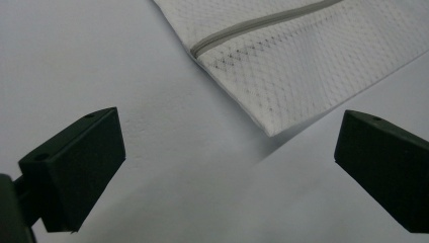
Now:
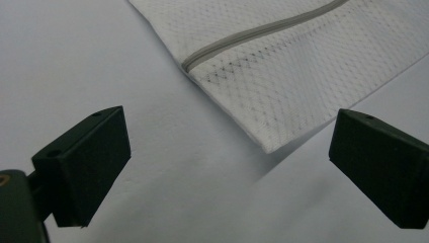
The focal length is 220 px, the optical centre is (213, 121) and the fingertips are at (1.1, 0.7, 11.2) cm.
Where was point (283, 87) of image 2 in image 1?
[287, 76]
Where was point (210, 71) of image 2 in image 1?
[218, 57]
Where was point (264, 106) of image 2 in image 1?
[268, 93]
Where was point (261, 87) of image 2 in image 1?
[266, 75]
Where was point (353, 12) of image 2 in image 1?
[360, 5]
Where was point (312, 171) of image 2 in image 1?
[310, 156]
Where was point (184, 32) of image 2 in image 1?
[193, 18]
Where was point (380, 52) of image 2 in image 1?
[384, 45]
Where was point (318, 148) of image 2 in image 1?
[317, 135]
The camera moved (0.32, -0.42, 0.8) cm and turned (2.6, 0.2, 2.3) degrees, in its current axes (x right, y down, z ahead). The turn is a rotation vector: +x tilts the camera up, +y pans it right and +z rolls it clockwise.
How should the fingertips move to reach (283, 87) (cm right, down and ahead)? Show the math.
Same point in image 1: (287, 76)
Lens distortion: small
Corrected for the turn = (287, 76) rotated by (-2.6, -0.2, -2.3) degrees = (284, 83)
Disparity in y = 83 - 87 = -4 px, too small to triangulate
Depth ~ 15.8 cm
Right of the camera = (x - centre x) * depth / focal length = (283 - 213) * 15.8 / 220 = 5.0 cm
Down from the camera = (y - centre y) * depth / focal length = (87 - 121) * 15.8 / 220 = -2.4 cm
From the fingertips = (right, down, depth) - fingertips = (5.0, -2.4, 15.8) - (1.1, 0.7, 11.2) = (3.9, -3.1, 4.6) cm
Between the fingers? no
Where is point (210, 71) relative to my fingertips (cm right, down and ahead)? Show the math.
Same point in image 1: (218, 57)
Lens distortion: small
Corrected for the turn = (218, 57) rotated by (-2.6, -0.2, -2.3) degrees = (215, 68)
Disparity in x = 215 - 210 = 5 px, too small to triangulate
Depth ~ 16.2 cm
Right of the camera = (x - centre x) * depth / focal length = (210 - 213) * 16.2 / 220 = -0.2 cm
Down from the camera = (y - centre y) * depth / focal length = (71 - 121) * 16.2 / 220 = -3.7 cm
From the fingertips = (right, down, depth) - fingertips = (-0.2, -3.7, 16.2) - (1.1, 0.7, 11.2) = (-1.3, -4.4, 5.0) cm
Between the fingers? no
